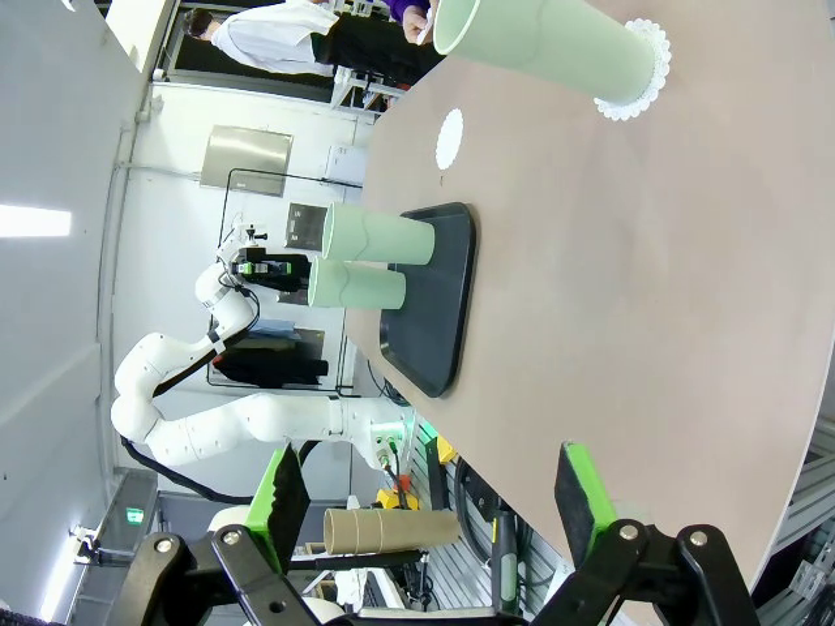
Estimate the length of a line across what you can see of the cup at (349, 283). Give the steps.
Physical size ≈ 16.4 cm
Opposite edges: (309, 282), (405, 285)
Size in the image = sqrt((405 - 309)^2 + (285 - 282)^2) = 96 px
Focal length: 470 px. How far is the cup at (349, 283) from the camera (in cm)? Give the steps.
Depth = focal length * physical size / size in the image = 470 * 16.4 / 96 = 80.3 cm
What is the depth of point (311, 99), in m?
4.07
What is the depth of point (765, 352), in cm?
21.8
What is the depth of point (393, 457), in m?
1.10
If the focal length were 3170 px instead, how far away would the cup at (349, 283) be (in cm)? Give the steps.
Depth = focal length * physical size / size in the image = 3170 * 16.4 / 96 = 541.5 cm
